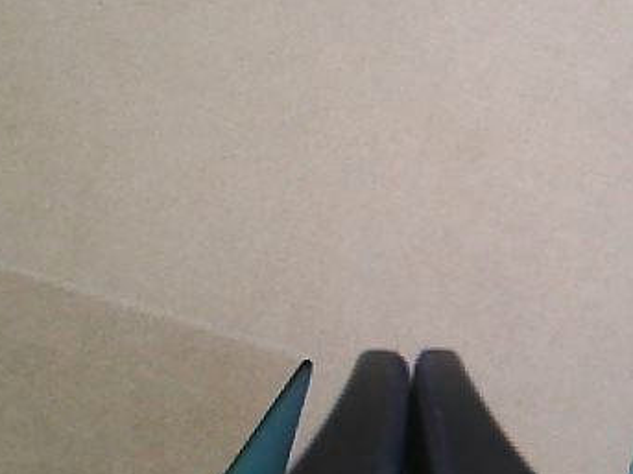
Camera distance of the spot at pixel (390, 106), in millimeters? 297
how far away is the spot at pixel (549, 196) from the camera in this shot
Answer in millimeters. 291
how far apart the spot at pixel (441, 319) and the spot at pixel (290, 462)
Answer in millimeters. 62
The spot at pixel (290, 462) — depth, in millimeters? 279
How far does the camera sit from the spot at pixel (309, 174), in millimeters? 293
